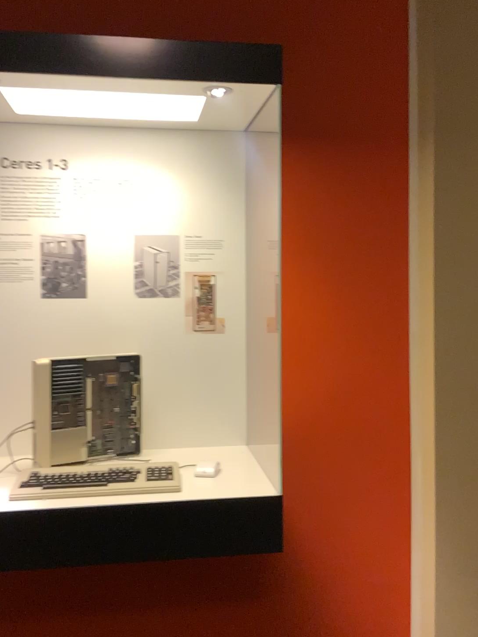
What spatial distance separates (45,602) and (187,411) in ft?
3.32

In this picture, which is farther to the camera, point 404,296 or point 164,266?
point 404,296

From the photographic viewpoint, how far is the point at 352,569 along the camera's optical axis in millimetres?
2543

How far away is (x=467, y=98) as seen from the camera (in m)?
2.40

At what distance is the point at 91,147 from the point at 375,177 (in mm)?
1138

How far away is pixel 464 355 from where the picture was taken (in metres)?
2.44

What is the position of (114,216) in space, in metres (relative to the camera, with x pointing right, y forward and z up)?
(-0.32, 1.78, 0.26)

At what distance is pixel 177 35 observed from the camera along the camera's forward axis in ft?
7.62

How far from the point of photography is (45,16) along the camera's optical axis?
90.0 inches

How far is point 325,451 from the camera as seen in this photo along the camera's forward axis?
8.22 ft

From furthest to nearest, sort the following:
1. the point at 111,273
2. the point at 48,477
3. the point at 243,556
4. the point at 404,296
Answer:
the point at 404,296 → the point at 243,556 → the point at 48,477 → the point at 111,273

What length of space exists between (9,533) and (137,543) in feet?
1.03

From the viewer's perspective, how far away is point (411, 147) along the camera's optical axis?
2.51 meters

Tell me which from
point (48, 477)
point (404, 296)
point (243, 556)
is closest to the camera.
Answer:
point (48, 477)

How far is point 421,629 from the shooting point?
8.36ft

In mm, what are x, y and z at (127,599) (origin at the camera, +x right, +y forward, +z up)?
(-374, 2418, -946)

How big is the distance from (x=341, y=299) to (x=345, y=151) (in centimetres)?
53

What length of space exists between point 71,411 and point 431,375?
1.24 metres

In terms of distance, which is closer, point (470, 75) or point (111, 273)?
point (111, 273)

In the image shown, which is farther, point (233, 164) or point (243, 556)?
point (243, 556)

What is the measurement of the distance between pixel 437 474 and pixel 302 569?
1.91 ft

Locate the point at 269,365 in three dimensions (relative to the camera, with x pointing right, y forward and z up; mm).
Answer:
(103, 2368, -157)

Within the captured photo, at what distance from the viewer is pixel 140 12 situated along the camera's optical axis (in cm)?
233
